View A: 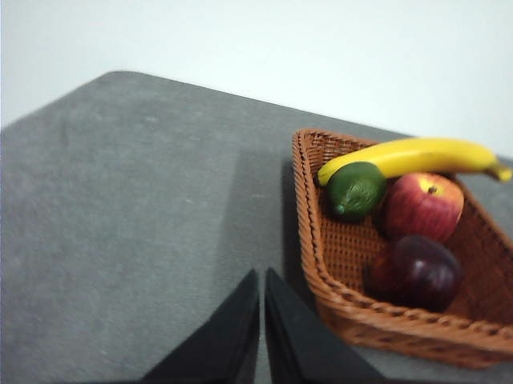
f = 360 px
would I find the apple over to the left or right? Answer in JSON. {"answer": "right"}
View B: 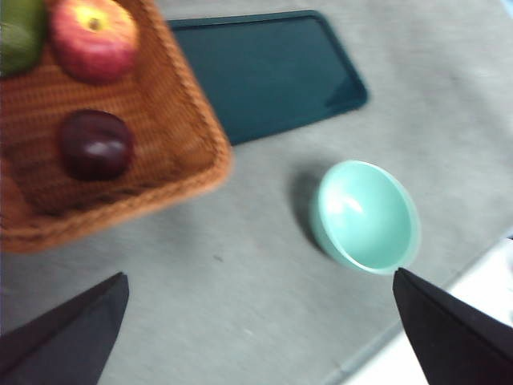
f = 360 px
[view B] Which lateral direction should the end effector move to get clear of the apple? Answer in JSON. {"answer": "right"}
